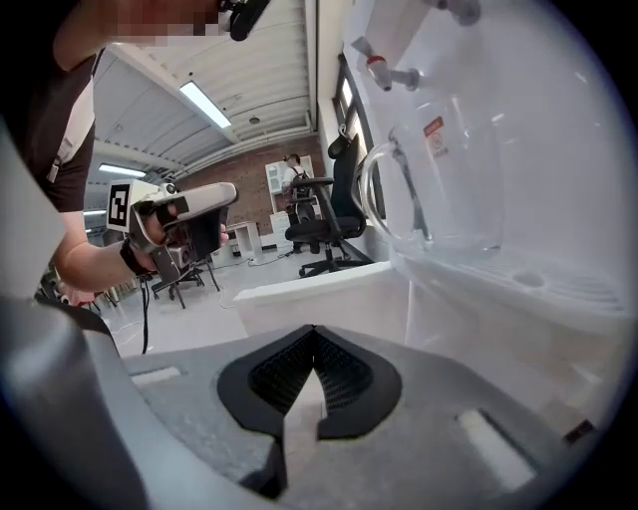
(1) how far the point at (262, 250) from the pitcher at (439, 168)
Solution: 374 centimetres
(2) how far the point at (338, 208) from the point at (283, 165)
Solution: 262 centimetres
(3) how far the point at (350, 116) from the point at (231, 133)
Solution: 252 centimetres
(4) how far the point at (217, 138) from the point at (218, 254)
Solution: 265 centimetres
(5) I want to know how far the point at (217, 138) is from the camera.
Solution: 257 centimetres
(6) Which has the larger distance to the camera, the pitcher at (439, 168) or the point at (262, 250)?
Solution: The point at (262, 250)
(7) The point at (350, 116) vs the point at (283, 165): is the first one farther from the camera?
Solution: No
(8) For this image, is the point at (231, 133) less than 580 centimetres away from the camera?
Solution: Yes
